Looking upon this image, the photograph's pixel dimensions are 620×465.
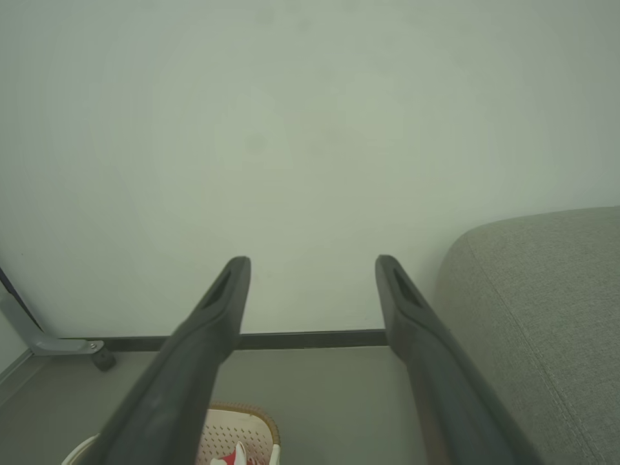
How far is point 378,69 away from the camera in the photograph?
0.475 metres

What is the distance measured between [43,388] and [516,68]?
1.201 meters

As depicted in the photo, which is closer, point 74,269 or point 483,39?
point 483,39

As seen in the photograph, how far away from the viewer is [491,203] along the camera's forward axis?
20.67 inches

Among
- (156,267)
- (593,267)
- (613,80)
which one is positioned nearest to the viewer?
(593,267)

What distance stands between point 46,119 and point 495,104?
773 mm

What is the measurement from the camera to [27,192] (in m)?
0.684

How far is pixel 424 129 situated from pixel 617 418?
16.69 inches

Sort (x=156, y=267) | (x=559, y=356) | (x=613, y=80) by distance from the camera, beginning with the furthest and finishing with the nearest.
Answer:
(x=156, y=267)
(x=613, y=80)
(x=559, y=356)

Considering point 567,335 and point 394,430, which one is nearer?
point 567,335

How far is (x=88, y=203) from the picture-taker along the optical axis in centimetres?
66.9

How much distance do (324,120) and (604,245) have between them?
0.410m

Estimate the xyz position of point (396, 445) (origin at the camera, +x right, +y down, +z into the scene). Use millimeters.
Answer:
(149, 367, 505)

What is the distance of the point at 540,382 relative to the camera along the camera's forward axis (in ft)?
0.800

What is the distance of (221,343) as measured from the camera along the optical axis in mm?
87

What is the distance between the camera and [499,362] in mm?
294

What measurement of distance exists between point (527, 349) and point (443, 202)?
0.314 metres

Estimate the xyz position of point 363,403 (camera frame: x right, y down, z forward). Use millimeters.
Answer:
(105, 335, 587)

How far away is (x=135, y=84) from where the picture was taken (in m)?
0.550

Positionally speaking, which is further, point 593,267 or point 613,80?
point 613,80

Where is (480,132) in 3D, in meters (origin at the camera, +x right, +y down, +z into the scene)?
(0.263, -0.154, 0.483)

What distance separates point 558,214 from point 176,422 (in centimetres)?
55.3

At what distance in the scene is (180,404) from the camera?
6.5 centimetres
